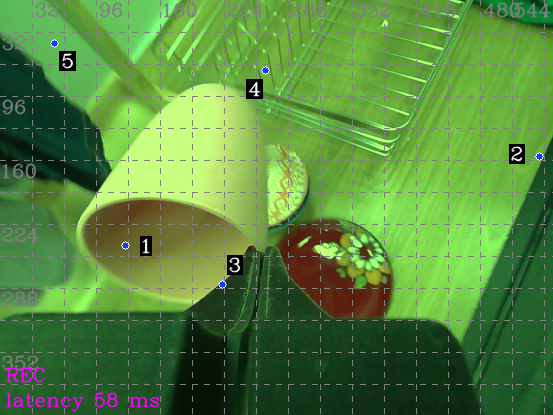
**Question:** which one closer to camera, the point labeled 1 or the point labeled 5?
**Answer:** point labeled 1

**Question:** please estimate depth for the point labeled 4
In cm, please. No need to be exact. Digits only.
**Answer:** 59

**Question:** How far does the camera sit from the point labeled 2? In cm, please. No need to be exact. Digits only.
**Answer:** 44

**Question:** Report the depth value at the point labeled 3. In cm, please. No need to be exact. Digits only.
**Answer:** 10

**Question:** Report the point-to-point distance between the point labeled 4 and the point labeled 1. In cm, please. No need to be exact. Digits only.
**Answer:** 50

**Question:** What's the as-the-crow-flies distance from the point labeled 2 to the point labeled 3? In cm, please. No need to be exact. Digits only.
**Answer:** 50

